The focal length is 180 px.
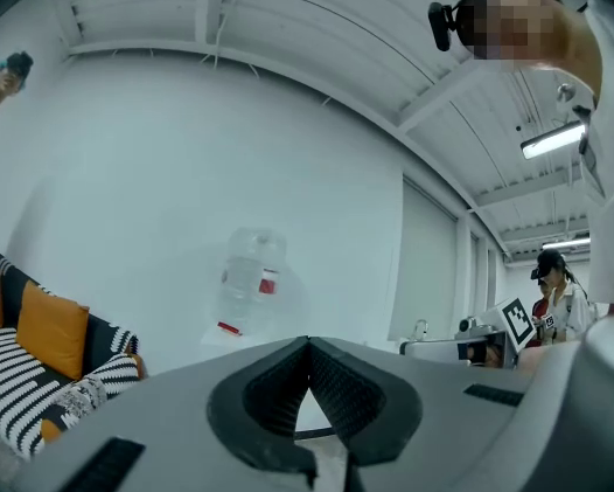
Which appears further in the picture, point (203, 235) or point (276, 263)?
point (203, 235)

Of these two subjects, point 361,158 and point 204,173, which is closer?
point 204,173

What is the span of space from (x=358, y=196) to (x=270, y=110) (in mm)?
982

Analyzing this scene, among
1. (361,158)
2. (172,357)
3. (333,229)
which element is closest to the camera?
(172,357)

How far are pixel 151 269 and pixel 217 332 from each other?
0.534 m

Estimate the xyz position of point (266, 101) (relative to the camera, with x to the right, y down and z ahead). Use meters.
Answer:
(-0.326, -1.174, 1.192)

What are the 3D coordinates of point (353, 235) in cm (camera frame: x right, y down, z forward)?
(33.6, -7.8, 125.9)

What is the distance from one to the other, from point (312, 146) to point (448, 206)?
7.674 ft

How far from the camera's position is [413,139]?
1547mm

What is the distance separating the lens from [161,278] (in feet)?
2.527

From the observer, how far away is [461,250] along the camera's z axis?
7.378 feet

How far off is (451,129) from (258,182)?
6.823ft

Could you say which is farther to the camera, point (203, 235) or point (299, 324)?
point (299, 324)

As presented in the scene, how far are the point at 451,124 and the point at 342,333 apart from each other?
90.55 inches

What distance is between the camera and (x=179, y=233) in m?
0.844

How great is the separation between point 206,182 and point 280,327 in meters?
0.961

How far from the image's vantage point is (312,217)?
1.156 m

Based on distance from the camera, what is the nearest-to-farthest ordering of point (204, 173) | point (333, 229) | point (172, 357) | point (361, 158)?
point (172, 357), point (204, 173), point (333, 229), point (361, 158)

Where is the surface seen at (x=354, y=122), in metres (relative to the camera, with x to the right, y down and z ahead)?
(0.458, -1.226, 1.518)

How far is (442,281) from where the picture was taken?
2005 millimetres

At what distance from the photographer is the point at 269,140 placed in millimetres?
1137

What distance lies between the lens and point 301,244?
109.7 cm

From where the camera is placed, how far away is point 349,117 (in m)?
1.506
